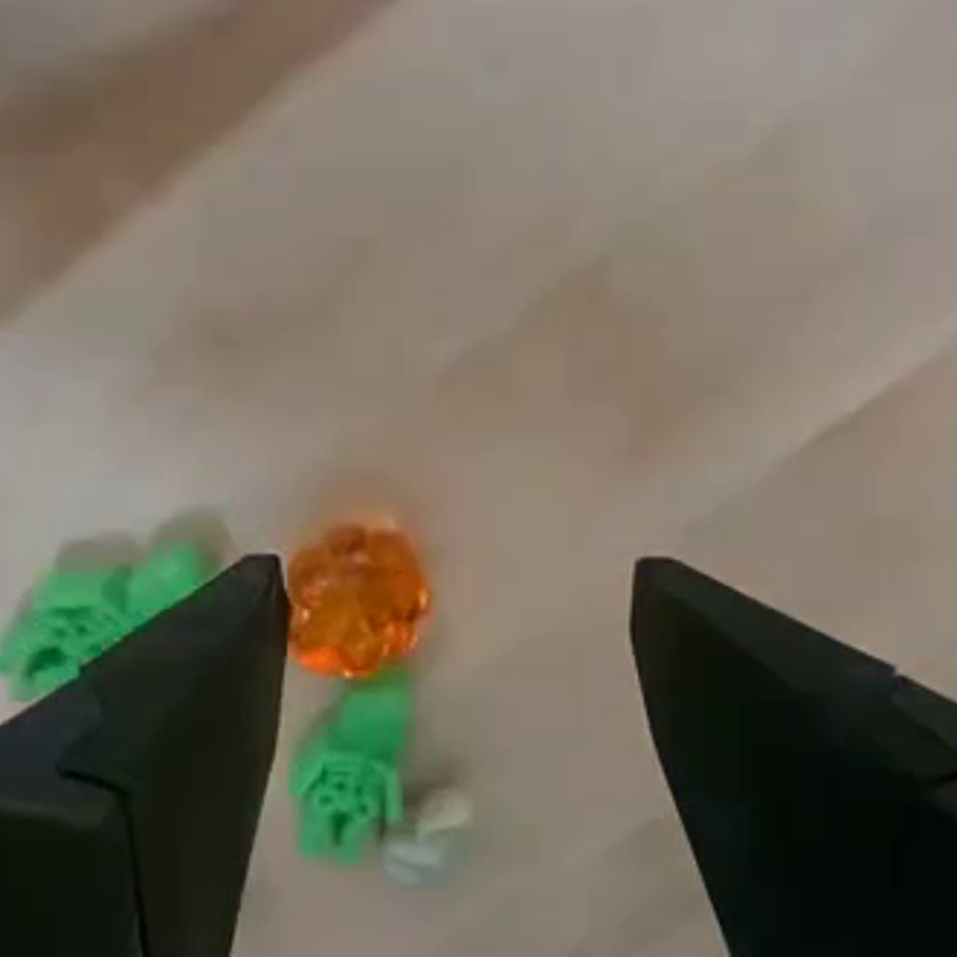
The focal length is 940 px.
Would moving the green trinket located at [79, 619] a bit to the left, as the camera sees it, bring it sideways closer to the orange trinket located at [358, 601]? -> no
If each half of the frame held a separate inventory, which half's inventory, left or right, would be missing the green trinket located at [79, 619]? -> right
